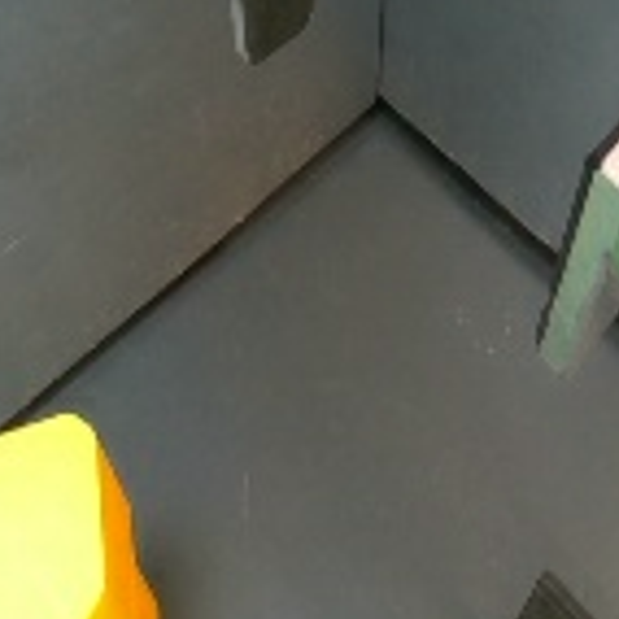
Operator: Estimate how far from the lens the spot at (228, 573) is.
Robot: 290 millimeters
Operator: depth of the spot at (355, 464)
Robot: 308 millimeters
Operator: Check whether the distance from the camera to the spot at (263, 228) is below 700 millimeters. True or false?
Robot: true
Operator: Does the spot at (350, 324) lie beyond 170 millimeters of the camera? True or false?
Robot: true
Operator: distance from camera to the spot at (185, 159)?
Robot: 352 millimeters
